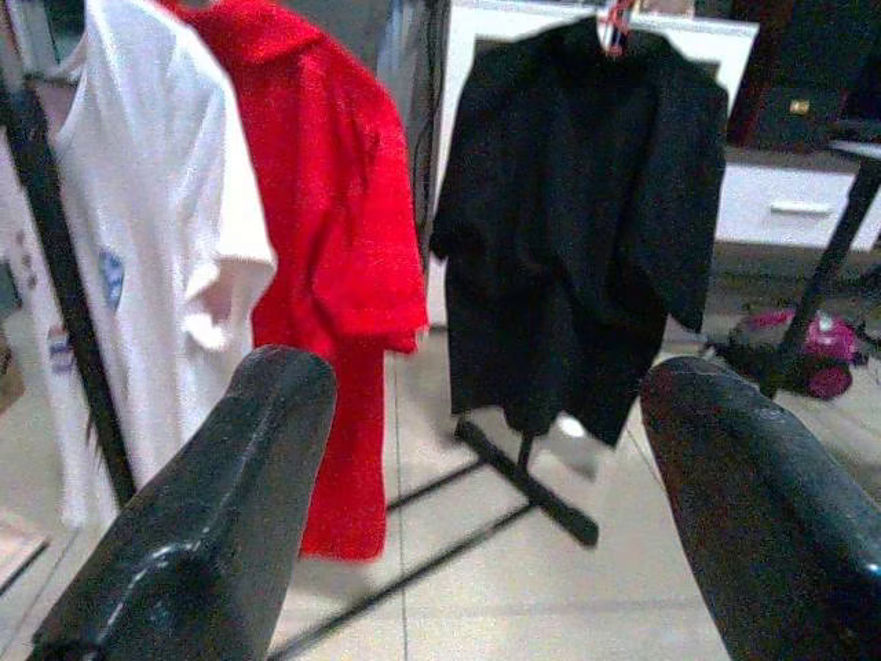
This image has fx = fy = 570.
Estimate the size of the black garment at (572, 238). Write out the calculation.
True size ≈ 58.8 cm
Endpoints: (543, 432), (602, 50)
Size in pixels = sqrt((602 - 543)^2 + (432 - 50)^2) = 387 px
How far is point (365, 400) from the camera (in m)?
0.562
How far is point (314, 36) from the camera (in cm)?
39.2
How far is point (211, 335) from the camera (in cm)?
42.8
